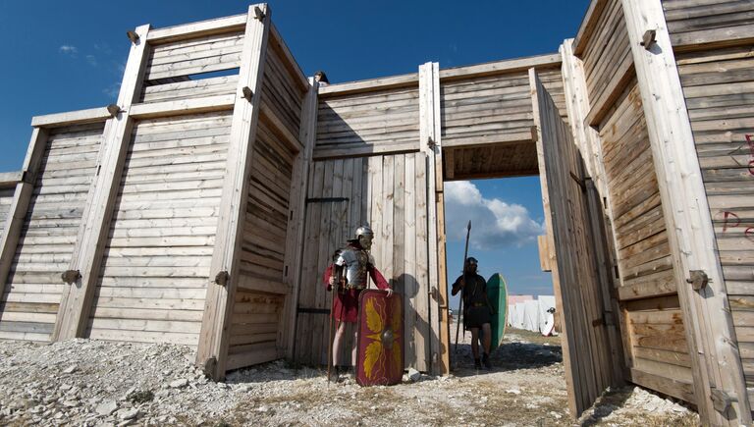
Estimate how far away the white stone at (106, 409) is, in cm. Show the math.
Edges: (95, 409), (118, 406)
True size ≈ 18.8 cm
Apparent size = sqrt((118 - 95)^2 + (409 - 406)^2) = 23 px
Focal length ≈ 360 px
Distance = focal length * true size / apparent size = 360 * 18.8 / 23 = 294.3 cm
